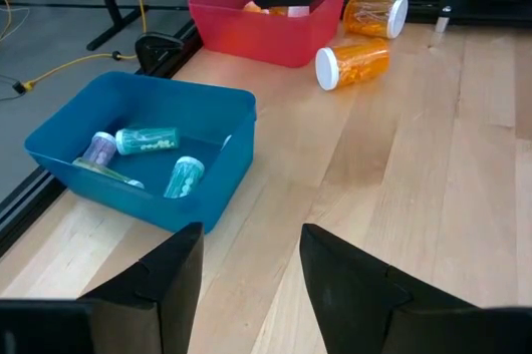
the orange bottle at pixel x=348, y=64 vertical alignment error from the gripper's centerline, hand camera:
0.057 metres up.
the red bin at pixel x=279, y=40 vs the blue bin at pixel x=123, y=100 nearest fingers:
The blue bin.
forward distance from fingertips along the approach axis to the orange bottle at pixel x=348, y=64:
0.275 metres.
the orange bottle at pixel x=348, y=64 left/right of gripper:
Right.
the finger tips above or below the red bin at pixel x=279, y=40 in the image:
Below.
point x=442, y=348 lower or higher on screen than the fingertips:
Lower.
